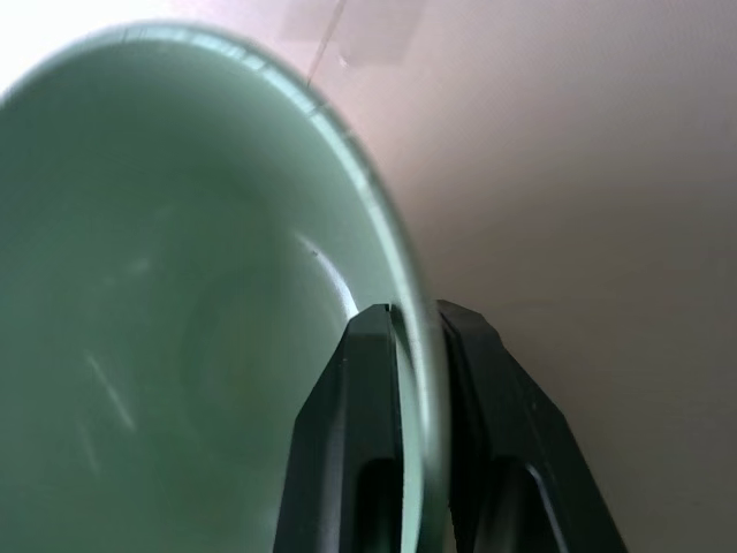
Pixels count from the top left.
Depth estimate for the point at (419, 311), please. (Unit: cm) Somewhere near 6.9 cm.
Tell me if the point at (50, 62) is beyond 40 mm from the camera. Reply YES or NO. YES
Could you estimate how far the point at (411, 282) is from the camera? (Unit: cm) Close to 6.8 cm.
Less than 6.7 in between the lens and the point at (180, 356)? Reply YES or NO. YES
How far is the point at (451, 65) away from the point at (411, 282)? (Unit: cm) Estimated: 8.4 cm.
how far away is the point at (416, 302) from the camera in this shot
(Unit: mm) It's 69 mm away.
